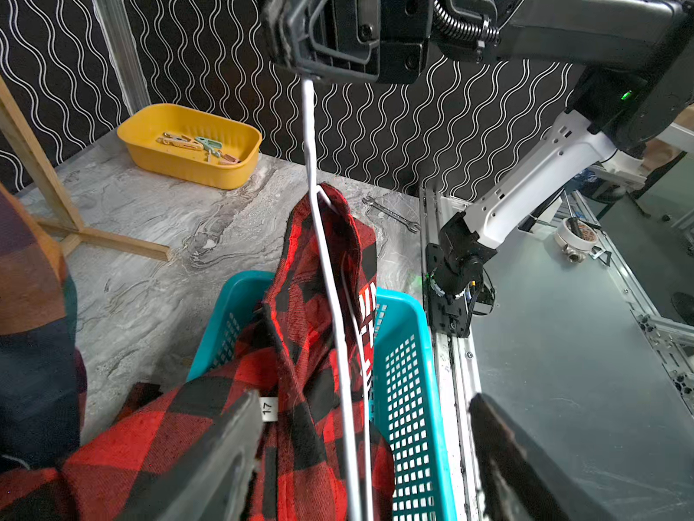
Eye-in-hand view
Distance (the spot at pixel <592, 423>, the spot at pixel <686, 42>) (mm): 490
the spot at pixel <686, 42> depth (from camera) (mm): 229
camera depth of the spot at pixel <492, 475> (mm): 81
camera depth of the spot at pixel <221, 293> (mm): 358
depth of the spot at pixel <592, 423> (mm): 452
